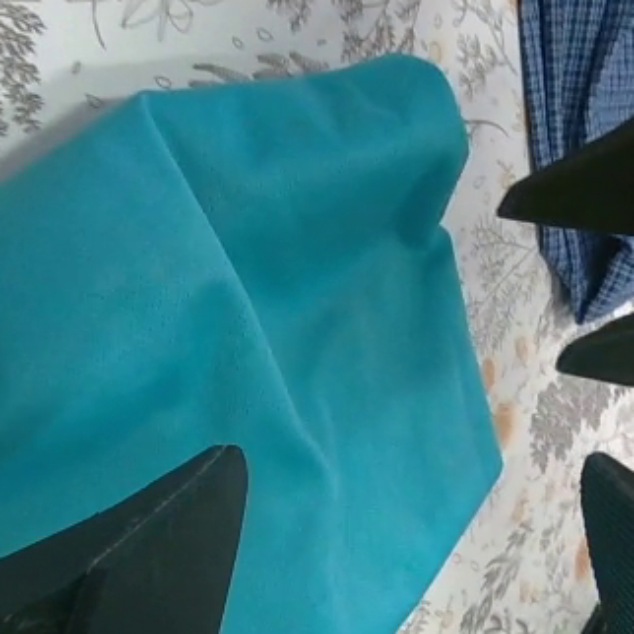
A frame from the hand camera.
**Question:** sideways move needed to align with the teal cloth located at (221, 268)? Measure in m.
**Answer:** left by 0.050

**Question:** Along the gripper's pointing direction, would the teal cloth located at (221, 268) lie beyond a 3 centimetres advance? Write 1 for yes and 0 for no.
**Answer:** 1

